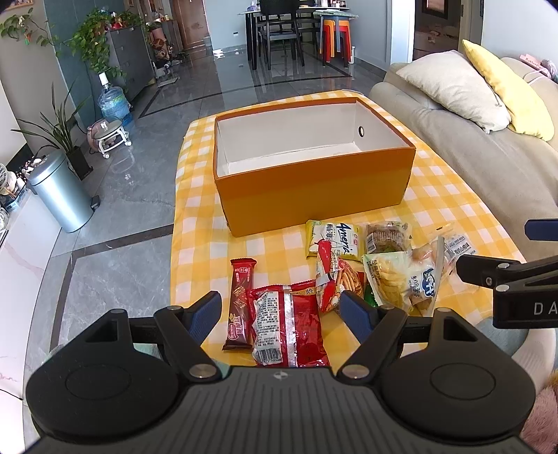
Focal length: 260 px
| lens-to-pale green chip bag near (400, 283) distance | 10.0 in |
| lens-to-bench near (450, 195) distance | 16.1 in |
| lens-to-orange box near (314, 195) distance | 13.9 in |
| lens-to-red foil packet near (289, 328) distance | 10.1 in |
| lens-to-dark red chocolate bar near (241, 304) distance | 11.8 in |
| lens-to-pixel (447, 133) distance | 24.2 in |
